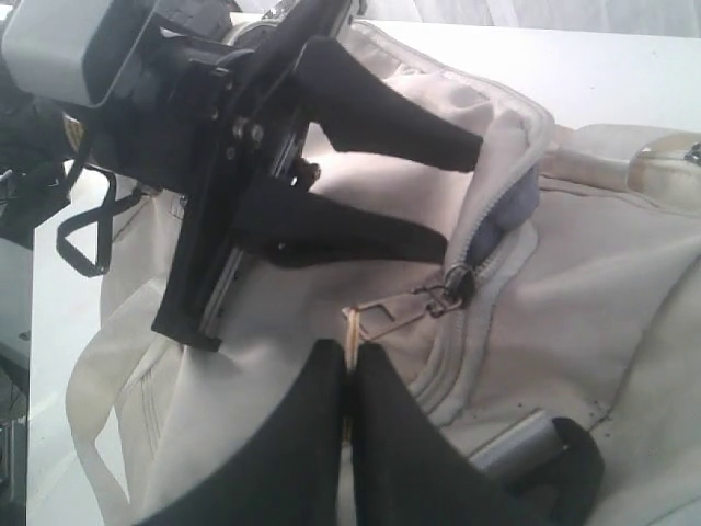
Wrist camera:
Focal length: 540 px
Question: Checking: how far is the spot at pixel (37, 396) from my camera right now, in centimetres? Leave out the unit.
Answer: 60.3

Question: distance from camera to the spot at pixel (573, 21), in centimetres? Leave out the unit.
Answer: 77.4

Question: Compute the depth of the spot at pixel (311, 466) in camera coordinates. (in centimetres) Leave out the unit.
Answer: 7.1

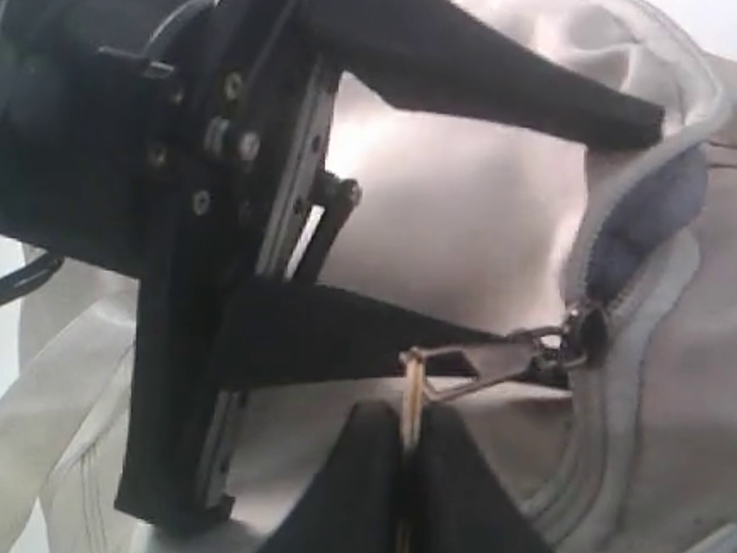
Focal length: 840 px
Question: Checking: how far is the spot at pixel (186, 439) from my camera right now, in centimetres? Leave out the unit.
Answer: 18.9

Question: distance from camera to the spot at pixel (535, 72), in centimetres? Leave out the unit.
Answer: 16.9

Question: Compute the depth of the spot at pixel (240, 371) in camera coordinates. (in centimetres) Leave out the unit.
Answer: 18.6

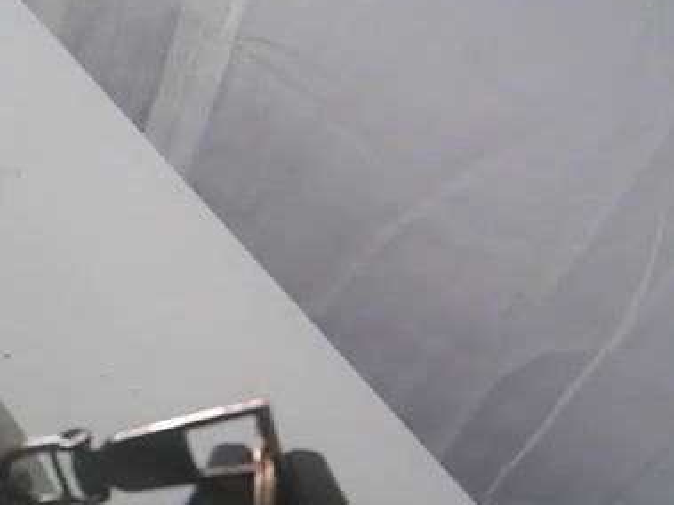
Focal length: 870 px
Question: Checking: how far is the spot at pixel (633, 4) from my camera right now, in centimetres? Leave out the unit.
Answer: 46.1

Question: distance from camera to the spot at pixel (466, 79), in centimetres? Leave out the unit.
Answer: 51.6

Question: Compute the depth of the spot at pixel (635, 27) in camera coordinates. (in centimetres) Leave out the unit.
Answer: 46.2

